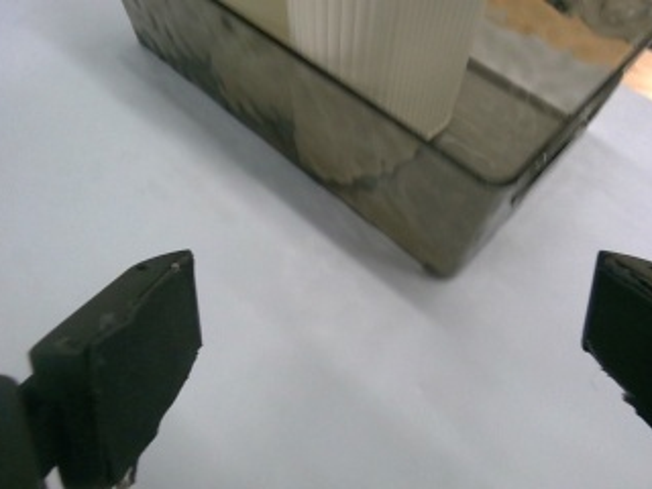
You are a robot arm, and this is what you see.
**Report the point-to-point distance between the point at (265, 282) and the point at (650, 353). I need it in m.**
0.163 m

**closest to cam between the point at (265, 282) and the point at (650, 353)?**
the point at (650, 353)

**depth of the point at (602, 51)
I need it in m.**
0.230 m

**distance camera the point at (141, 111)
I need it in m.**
0.267 m

